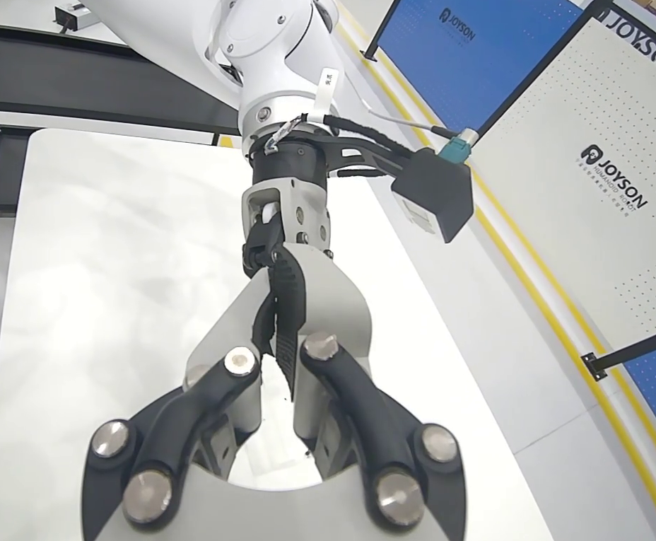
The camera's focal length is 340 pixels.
Input: How far is the spot at pixel <182, 231> from where the picture was taken?
Output: 43.7 centimetres
Input: what is distance of the spot at pixel <543, 310> to the camera
Output: 165.1 centimetres
Input: Camera distance of the spot at pixel <111, 490>?
Output: 5.8 centimetres
Input: I'm trying to figure out if the spot at pixel <349, 233> or the spot at pixel <483, 457> is closer to the camera. Which?
Output: the spot at pixel <483, 457>
Input: I'd like the distance from the camera to the spot at pixel <32, 36>.
Output: 72.5 centimetres
Input: I'd like to know the distance between the spot at pixel <483, 457> and the spot at pixel <349, 233>.
Output: 36.2 centimetres
